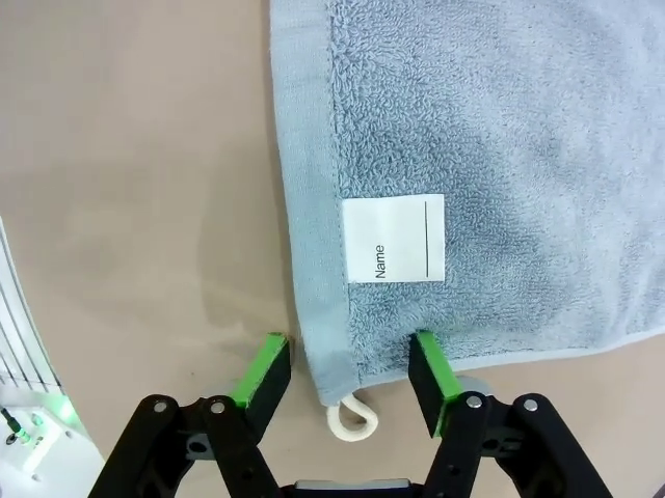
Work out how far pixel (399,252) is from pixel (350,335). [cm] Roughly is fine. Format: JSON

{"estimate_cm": 4}

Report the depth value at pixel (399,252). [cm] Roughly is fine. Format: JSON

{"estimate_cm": 13}

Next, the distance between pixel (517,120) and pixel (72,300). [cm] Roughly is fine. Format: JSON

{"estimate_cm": 19}

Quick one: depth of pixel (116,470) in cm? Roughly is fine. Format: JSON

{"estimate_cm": 7}

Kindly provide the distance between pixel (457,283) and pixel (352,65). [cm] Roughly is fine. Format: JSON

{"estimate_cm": 9}

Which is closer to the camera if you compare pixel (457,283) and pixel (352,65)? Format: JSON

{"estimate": "pixel (352,65)"}

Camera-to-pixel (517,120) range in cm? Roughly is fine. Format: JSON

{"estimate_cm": 11}

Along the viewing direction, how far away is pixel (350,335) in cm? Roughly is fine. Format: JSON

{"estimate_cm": 14}

